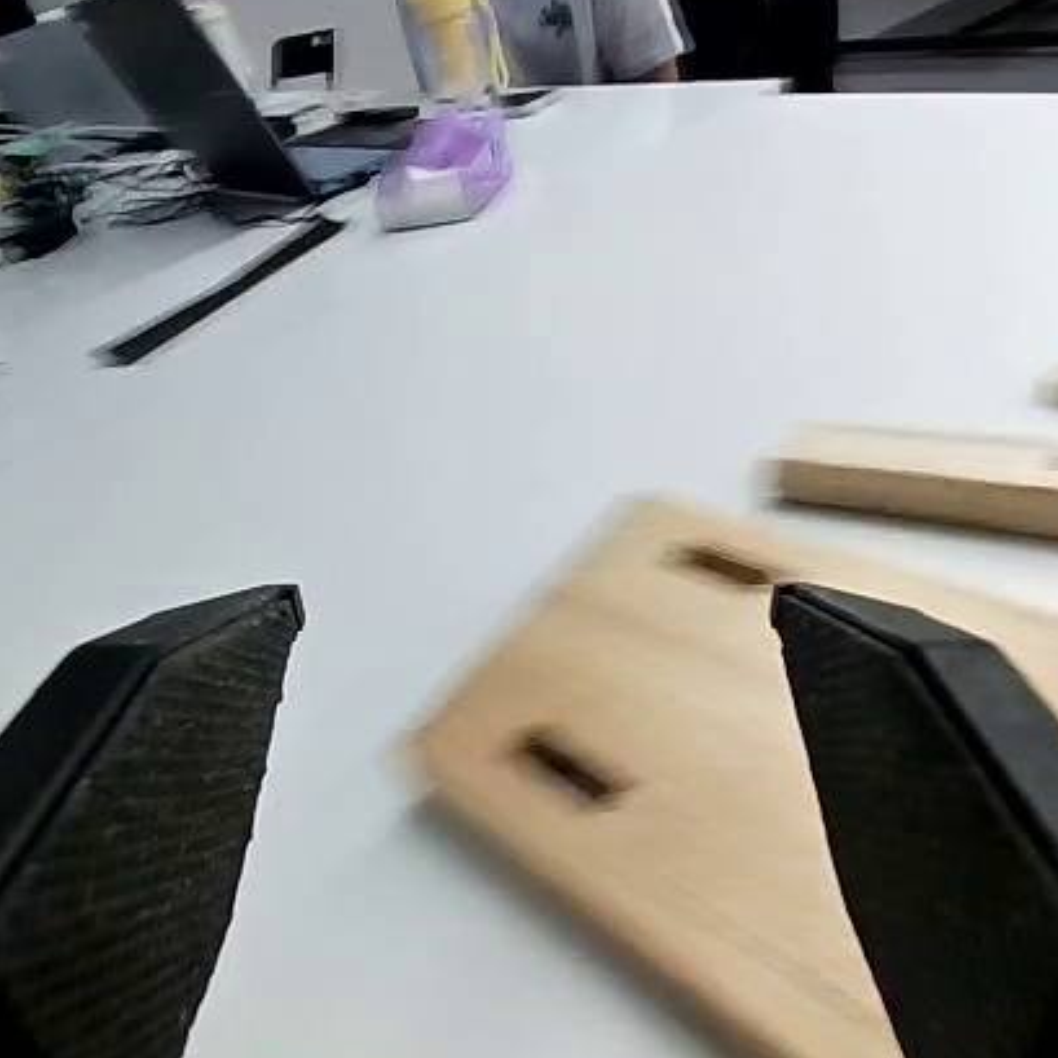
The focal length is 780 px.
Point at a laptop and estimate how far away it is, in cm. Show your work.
Pixel: (272, 172)
Opposite edges: (84, 0), (333, 193)
Size in pixels = √((333 - 84)² + (193 - 0)²) = 315 px
True size ≈ 34.6 cm
Distance = focal length × true size / size in pixels = 780 × 34.6 / 315 = 85.7 cm
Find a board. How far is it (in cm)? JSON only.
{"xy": [619, 746], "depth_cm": 21.8}
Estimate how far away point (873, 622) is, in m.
0.079
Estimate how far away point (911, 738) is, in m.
0.068
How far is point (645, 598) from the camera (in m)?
0.260
